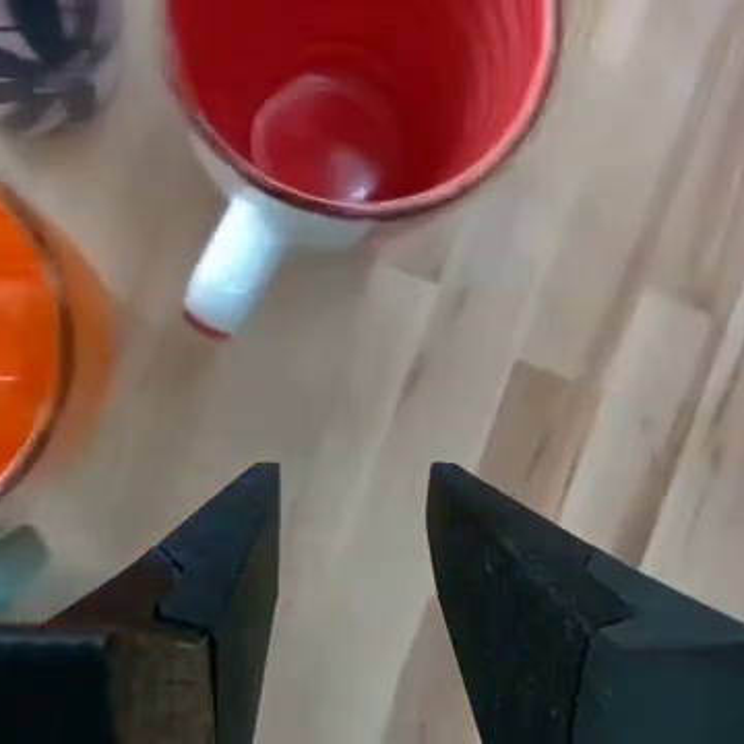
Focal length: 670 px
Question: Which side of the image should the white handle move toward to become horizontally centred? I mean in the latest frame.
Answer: Right.

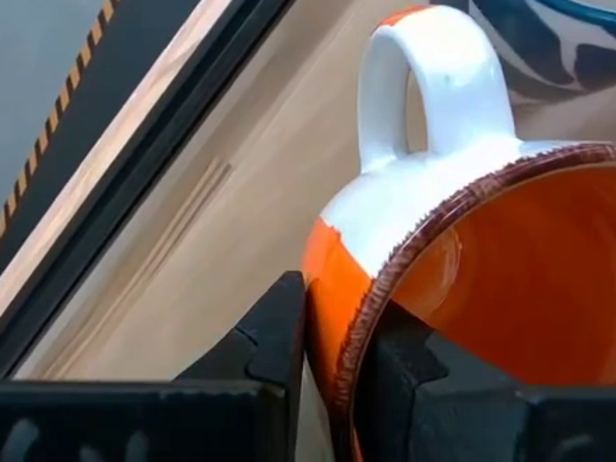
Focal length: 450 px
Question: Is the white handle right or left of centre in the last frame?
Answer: Right.

